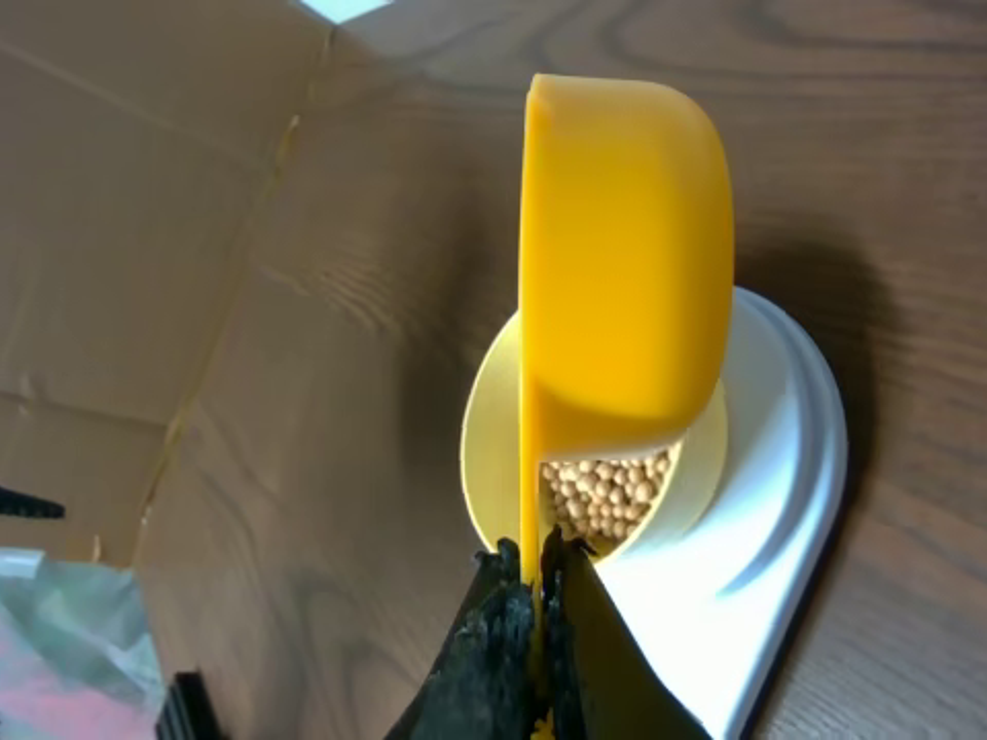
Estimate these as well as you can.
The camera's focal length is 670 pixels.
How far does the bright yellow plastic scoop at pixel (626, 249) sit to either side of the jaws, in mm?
I'd say 16 millimeters right.

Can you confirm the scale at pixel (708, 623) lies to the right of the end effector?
yes

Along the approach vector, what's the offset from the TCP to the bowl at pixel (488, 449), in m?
About 0.185 meters along the axis.

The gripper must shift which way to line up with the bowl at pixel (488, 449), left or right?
I'm going with left.

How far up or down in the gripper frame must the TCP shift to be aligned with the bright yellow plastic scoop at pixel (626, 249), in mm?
Move 47 millimeters up.

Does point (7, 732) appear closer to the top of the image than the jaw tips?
No.

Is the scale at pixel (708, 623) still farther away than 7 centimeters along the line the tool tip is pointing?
yes

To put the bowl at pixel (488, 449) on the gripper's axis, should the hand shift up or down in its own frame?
Shift down.

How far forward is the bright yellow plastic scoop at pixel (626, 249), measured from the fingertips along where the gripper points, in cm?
Close to 2.1 centimeters.

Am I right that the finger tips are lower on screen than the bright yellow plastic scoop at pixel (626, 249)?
Yes.

